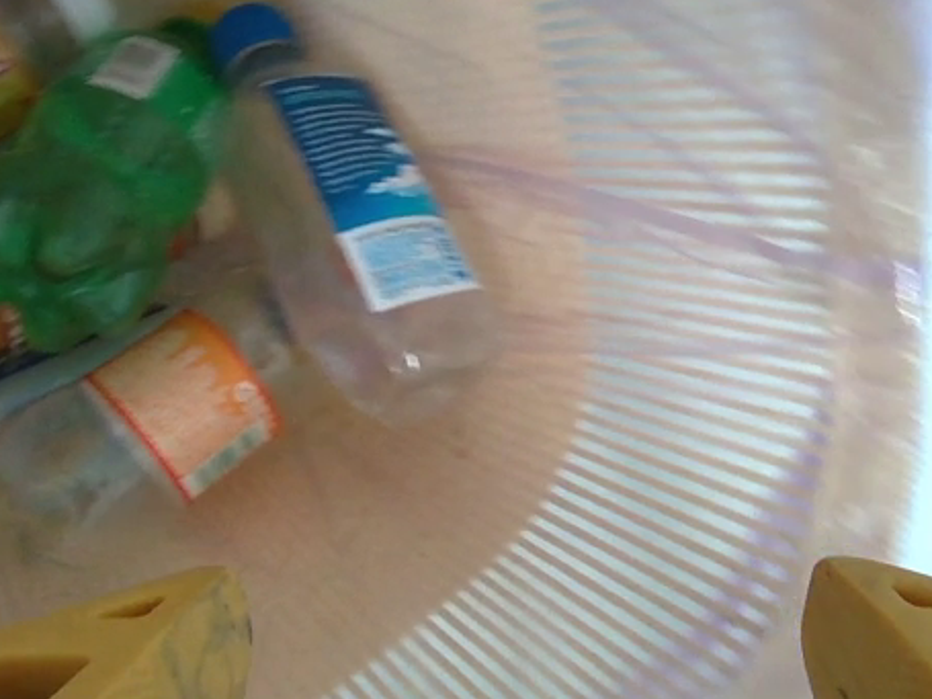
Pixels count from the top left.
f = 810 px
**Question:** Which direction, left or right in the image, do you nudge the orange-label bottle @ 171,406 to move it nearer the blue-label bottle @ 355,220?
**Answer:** Right

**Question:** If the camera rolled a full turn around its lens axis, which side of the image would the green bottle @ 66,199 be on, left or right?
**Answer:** Left

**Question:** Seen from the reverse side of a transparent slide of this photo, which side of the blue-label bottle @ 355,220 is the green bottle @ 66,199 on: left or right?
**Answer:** Right

